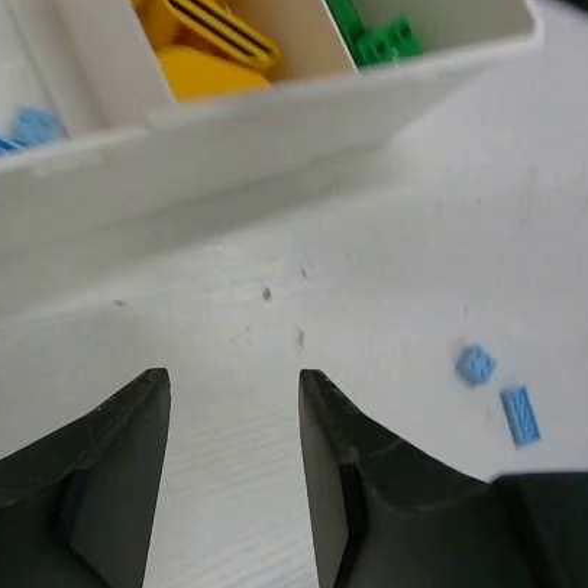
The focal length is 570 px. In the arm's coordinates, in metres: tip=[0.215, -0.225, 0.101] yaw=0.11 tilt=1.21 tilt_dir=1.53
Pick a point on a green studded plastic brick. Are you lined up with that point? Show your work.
Green studded plastic brick: at (387, 44)
Going straight down, the gripper lands at: (161, 422)
Gap right in the picture: about 0.089 m
Gap up in the picture: about 0.180 m
Picture right, in the arm's axes = (cos(yaw), sin(yaw)) = (cos(0.11), sin(0.11)) = (0.994, 0.110)
Picture up, in the arm's axes = (-sin(yaw), cos(yaw)) = (-0.110, 0.994)
Move = gap right * picture right + gap up * picture up = 0.089 * (0.994, 0.110) + 0.180 * (-0.110, 0.994) = (0.069, 0.189) m
New position = tip + move = (0.215, -0.225) + (0.069, 0.189) = (0.284, -0.036) m
Distance to move = sqrt(0.069^2 + 0.189^2) = 0.201 m
Lined up (within 0.02 m)? 0.201 >= 0.02, so no
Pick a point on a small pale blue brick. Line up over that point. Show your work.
Small pale blue brick: at (516, 401)
Going straight down, the gripper lands at: (161, 422)
Gap right in the picture: about 0.198 m
Gap up in the picture: about 0.019 m
Picture right, in the arm's axes = (cos(yaw), sin(yaw)) = (cos(0.11), sin(0.11)) = (0.994, 0.110)
Picture up, in the arm's axes = (-sin(yaw), cos(yaw)) = (-0.110, 0.994)
Move = gap right * picture right + gap up * picture up = 0.198 * (0.994, 0.110) + 0.019 * (-0.110, 0.994) = (0.195, 0.041) m
New position = tip + move = (0.215, -0.225) + (0.195, 0.041) = (0.410, -0.184) m
Distance to move = sqrt(0.195^2 + 0.041^2) = 0.199 m
Lined up before the move (within 0.02 m)? 0.199 >= 0.02, so no
